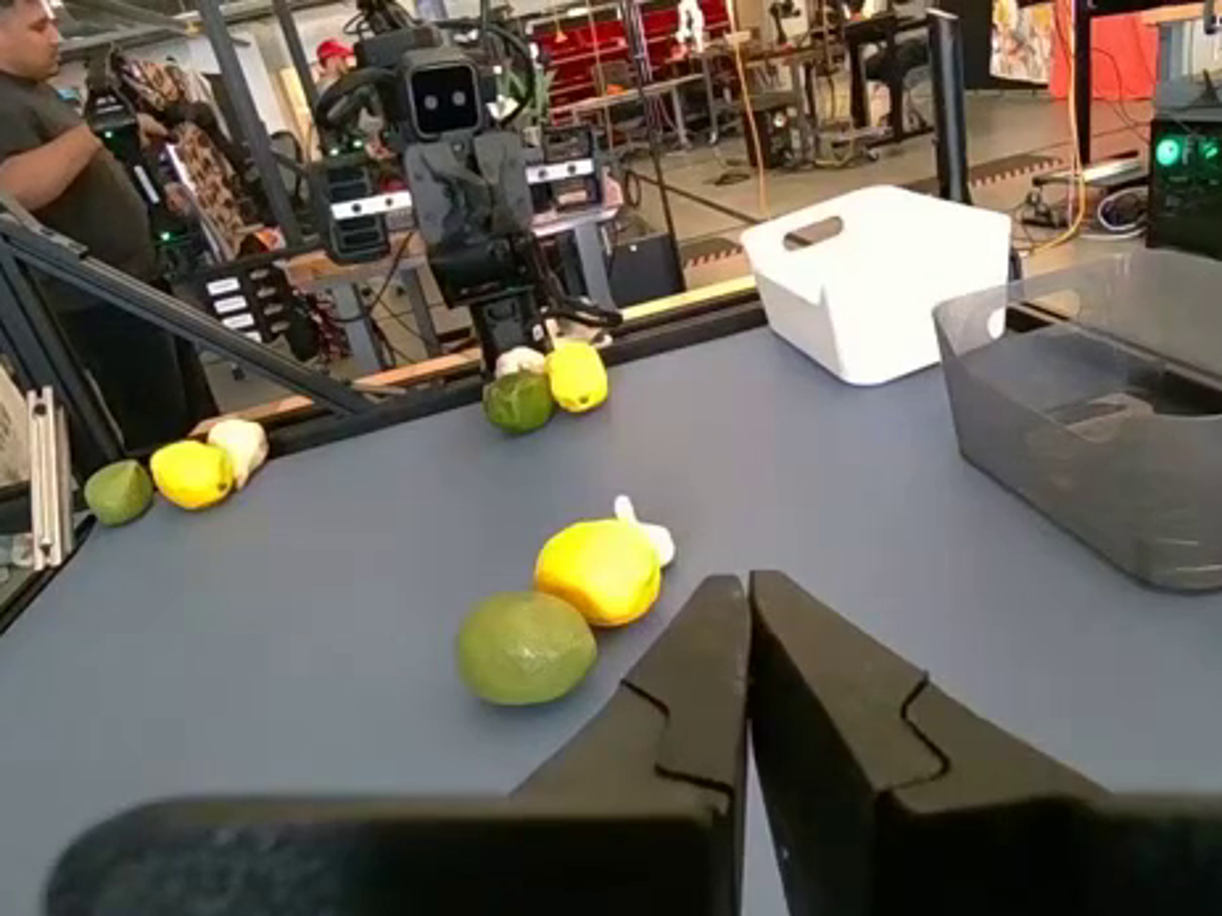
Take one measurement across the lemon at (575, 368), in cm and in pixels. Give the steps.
Real span ≈ 5.9 cm
Edges: (568, 340), (586, 411)
Apparent span = √((586 − 568)² + (411 − 340)²) = 73 px
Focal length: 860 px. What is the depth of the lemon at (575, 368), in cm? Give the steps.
Distance from the camera = focal length × real span ÷ apparent span = 860 × 5.9 ÷ 73 = 69.5 cm
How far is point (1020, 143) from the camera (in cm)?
459.3
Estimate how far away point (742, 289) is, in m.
0.823
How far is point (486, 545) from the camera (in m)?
0.513
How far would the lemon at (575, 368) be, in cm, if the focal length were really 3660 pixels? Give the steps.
Distance from the camera = focal length × real span ÷ apparent span = 3660 × 5.9 ÷ 73 = 295.8 cm
